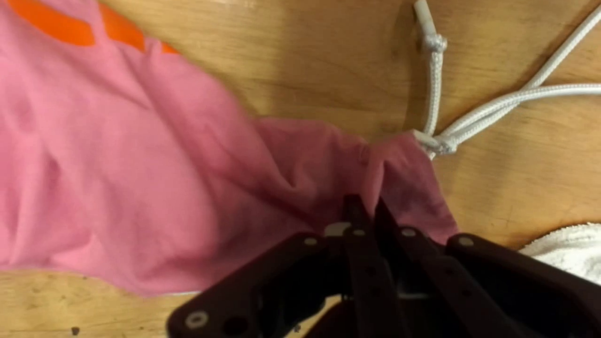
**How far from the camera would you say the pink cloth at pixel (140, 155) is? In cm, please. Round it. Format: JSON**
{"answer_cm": 17}

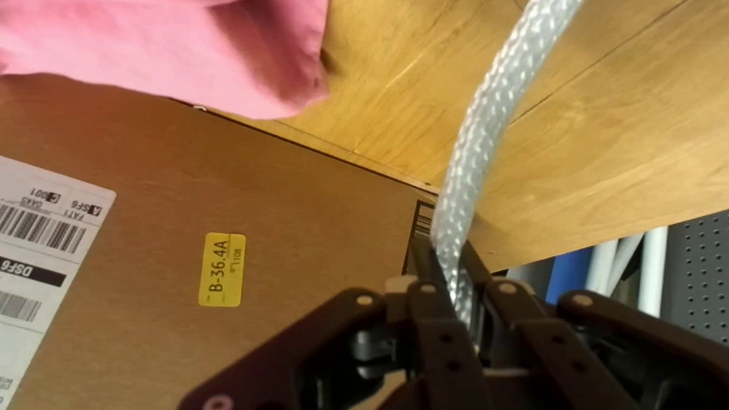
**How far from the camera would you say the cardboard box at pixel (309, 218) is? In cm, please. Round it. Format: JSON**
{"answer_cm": 32}

